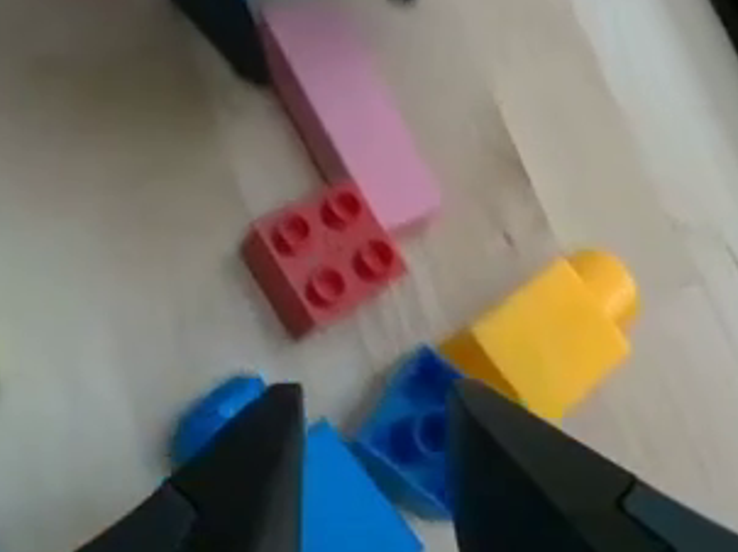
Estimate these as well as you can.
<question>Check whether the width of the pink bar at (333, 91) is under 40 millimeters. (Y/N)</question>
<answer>Y</answer>
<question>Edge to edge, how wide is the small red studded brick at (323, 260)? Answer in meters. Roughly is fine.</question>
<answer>0.03 meters</answer>
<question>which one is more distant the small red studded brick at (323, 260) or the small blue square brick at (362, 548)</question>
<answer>The small red studded brick</answer>
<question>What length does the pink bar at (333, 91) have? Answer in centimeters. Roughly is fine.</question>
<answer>7 centimeters</answer>
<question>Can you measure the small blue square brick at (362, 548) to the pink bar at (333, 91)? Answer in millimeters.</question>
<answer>123 millimeters</answer>
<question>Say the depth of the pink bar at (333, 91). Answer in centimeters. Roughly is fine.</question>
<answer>22 centimeters</answer>
